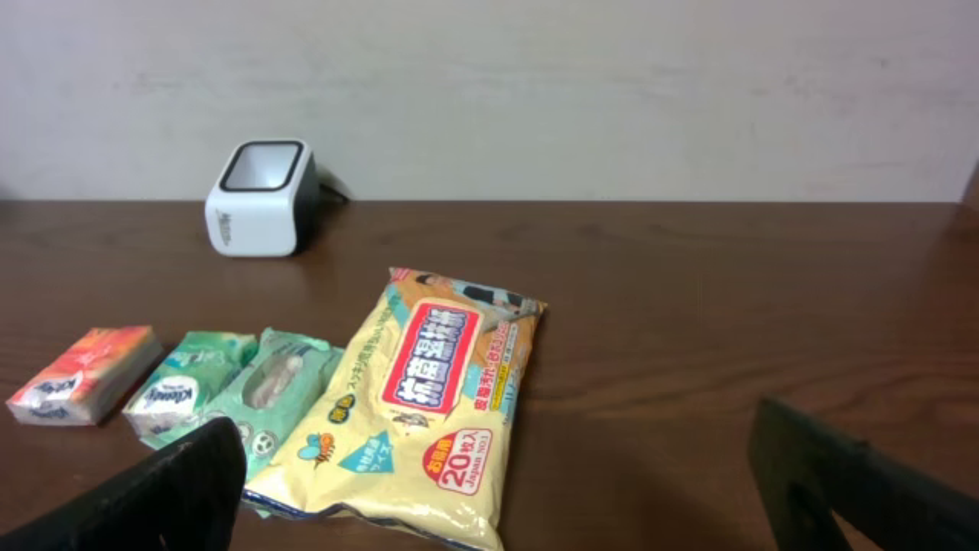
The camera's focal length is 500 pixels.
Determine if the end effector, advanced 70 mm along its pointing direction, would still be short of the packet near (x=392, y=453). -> yes
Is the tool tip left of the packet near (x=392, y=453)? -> no
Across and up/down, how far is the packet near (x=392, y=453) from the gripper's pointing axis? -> left 50 mm; down 125 mm
